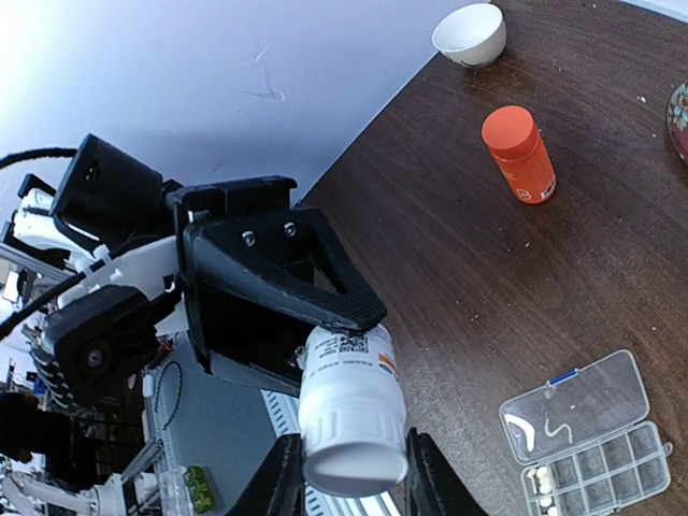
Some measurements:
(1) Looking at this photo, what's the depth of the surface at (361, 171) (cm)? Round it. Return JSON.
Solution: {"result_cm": 57}
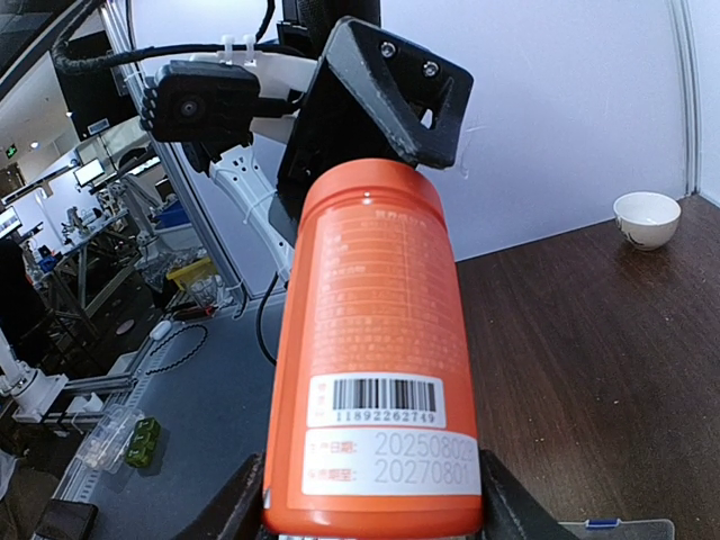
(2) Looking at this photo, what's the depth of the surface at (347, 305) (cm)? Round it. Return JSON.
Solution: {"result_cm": 8}
